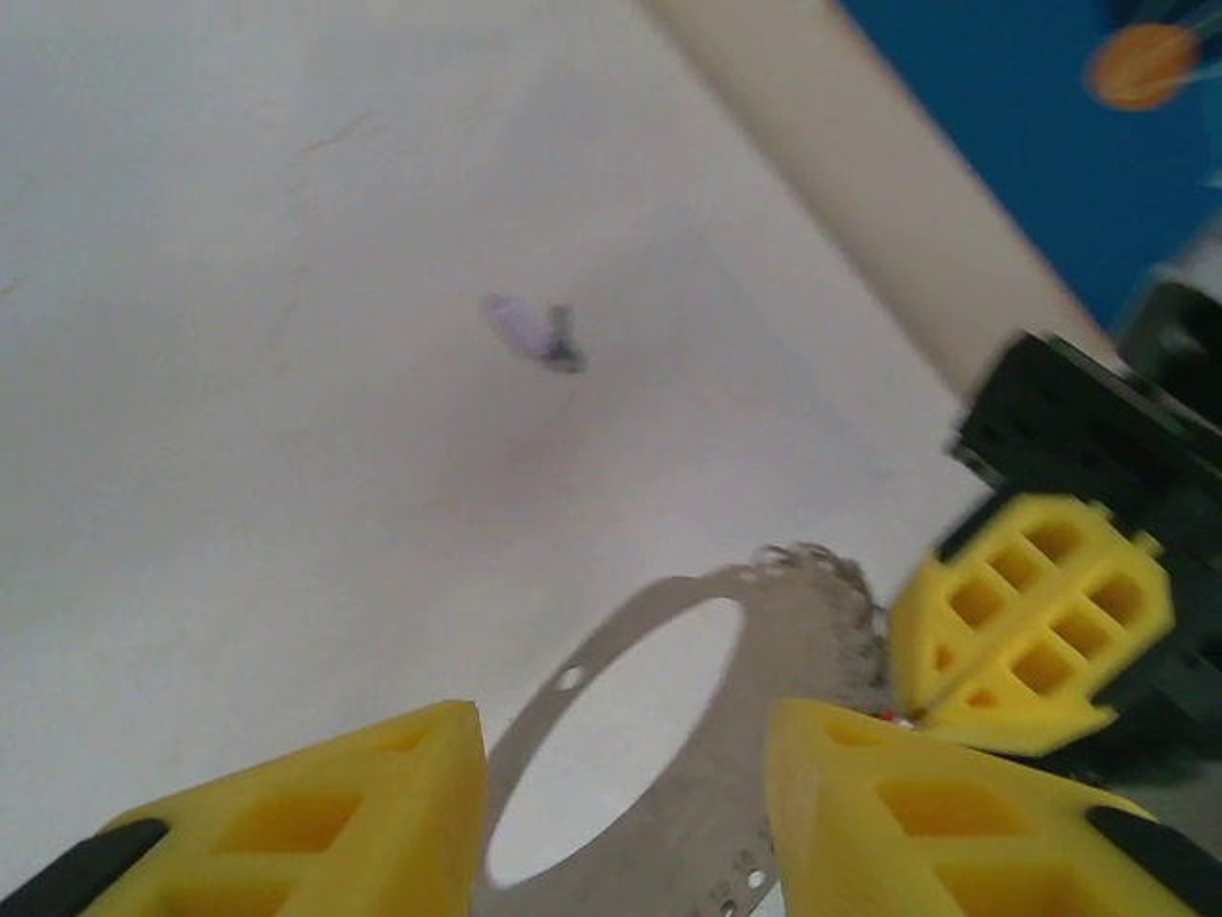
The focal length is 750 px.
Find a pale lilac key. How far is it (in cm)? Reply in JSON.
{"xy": [531, 339], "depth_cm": 45.4}
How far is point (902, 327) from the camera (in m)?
0.75
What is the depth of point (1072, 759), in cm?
44.5
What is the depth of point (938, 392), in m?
0.71
